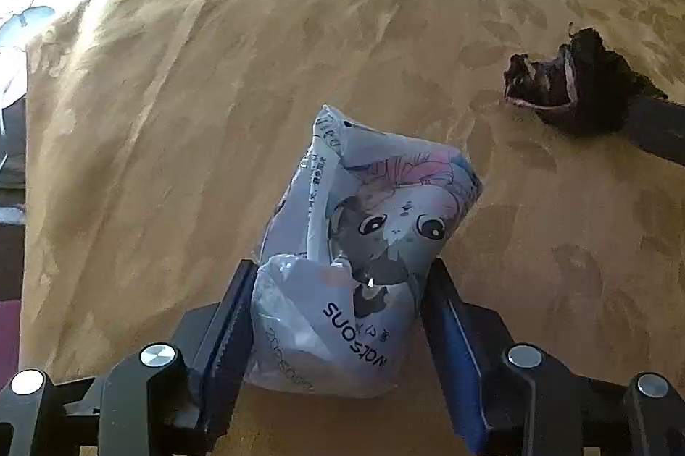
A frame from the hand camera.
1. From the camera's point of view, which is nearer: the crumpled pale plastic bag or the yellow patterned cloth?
the crumpled pale plastic bag
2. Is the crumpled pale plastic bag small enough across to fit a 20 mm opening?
nope
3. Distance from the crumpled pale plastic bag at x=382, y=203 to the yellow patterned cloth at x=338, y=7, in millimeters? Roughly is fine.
about 158 mm
